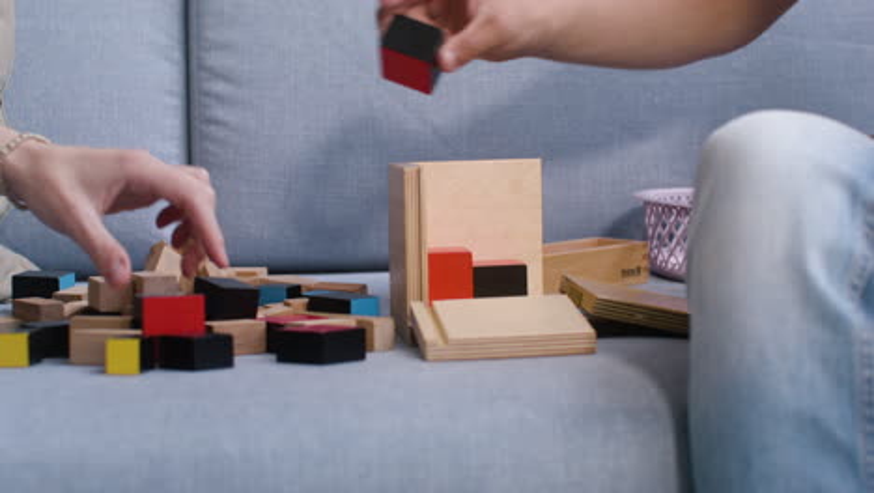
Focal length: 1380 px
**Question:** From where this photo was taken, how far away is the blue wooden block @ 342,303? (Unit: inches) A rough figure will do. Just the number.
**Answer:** 40

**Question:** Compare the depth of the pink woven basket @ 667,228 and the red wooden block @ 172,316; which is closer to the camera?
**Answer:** red wooden block

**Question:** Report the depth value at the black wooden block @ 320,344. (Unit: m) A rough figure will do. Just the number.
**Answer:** 0.92

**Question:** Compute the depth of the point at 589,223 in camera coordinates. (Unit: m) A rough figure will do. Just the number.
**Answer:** 1.37

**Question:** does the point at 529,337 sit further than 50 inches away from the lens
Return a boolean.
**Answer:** False

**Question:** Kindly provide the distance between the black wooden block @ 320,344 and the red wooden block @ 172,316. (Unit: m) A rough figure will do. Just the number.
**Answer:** 0.10

